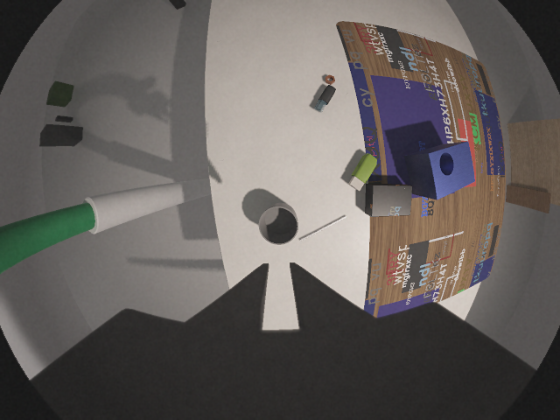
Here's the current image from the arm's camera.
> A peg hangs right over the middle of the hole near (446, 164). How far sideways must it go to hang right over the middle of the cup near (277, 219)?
About 240 mm
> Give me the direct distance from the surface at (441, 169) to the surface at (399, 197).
About 86 mm
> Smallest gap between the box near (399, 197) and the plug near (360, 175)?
About 5 mm
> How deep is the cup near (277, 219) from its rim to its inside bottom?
About 34 mm
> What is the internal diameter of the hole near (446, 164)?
About 31 mm
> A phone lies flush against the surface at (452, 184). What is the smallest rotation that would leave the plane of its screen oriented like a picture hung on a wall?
About 90 degrees
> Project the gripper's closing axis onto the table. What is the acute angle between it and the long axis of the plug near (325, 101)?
About 60 degrees
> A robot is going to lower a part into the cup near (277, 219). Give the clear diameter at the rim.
About 46 mm
